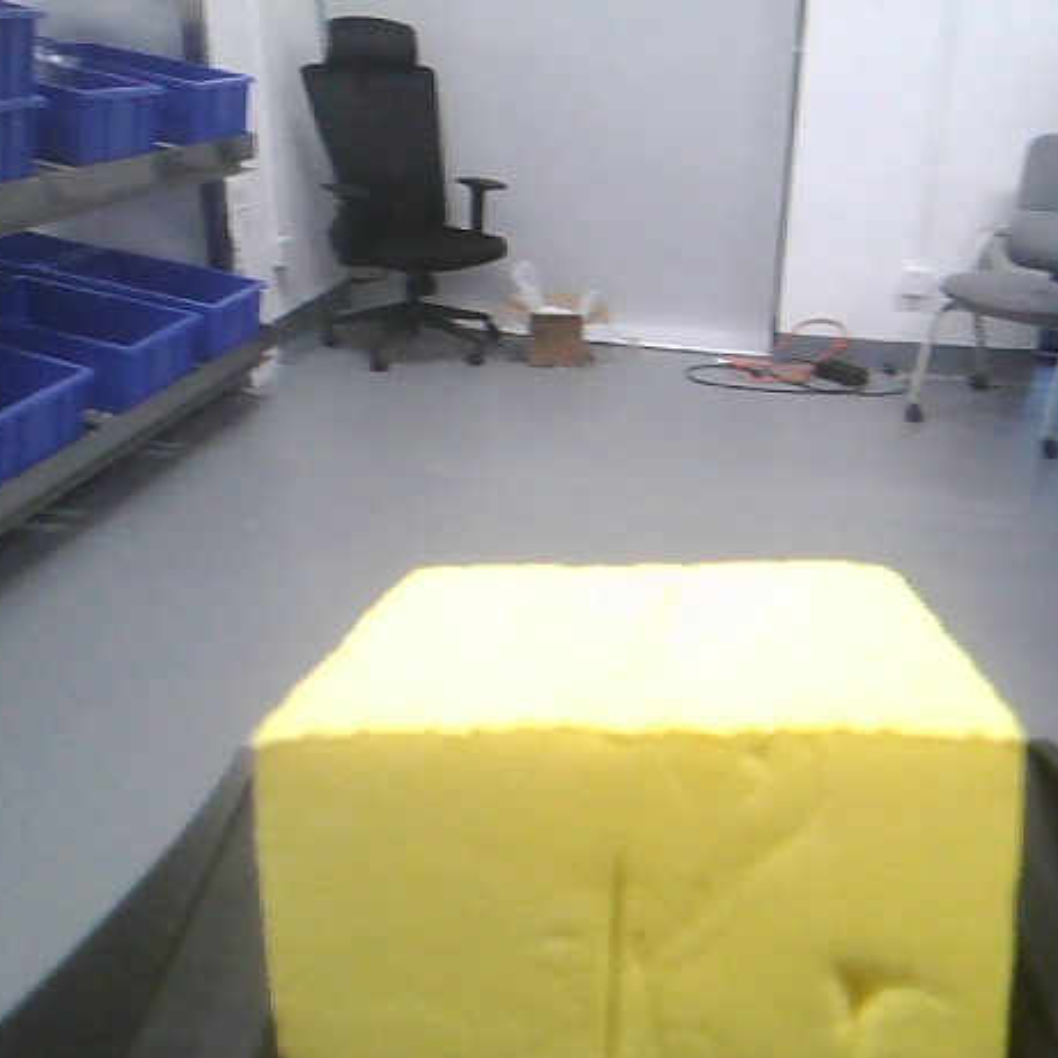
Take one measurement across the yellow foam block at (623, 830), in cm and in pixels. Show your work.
True span ≈ 5.2 cm
Edges: (255, 830), (1022, 830)
Span in the image = 1022 - 255 = 767 px
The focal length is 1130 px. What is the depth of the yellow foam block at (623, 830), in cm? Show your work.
Distance = focal length · true span / span in the image = 1130 · 5.2 / 767 = 7.7 cm
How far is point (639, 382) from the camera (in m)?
3.77
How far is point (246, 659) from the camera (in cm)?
205.4
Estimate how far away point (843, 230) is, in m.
3.90
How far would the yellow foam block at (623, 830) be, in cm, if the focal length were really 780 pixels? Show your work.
Distance = focal length · true span / span in the image = 780 · 5.2 / 767 = 5.3 cm
